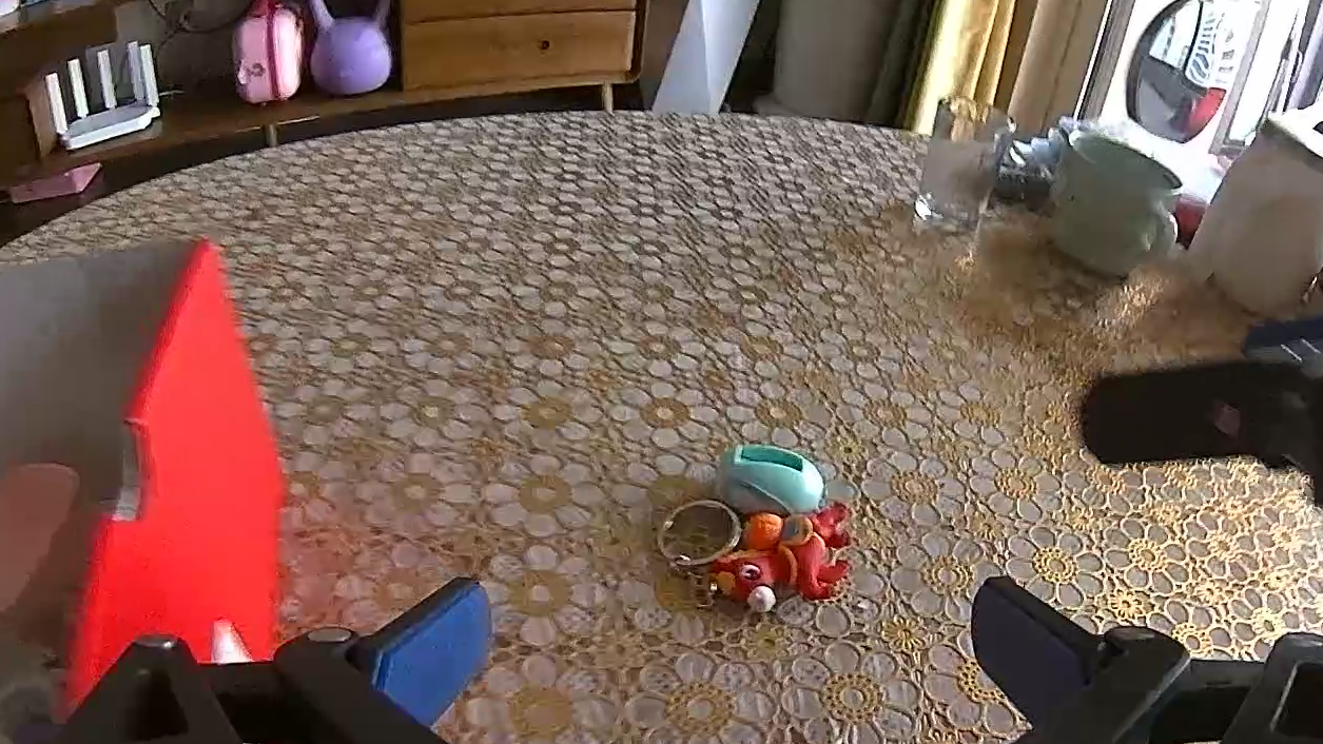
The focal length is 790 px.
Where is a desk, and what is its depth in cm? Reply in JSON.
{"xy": [584, 287], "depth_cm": 39.2}
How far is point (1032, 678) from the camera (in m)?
0.114
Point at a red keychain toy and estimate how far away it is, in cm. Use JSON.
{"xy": [784, 561], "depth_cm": 26.2}
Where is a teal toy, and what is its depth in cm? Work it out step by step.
Position in the image: (771, 476)
Opposite edges: (715, 478), (824, 481)
Size in the image = √((824 − 715)² + (481 − 478)²) = 109 px
Actual size ≈ 3.9 cm
Distance = focal length × actual size / size in the image = 790 × 3.9 / 109 = 28.3 cm
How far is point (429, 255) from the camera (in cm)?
39.9
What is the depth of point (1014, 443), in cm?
34.1
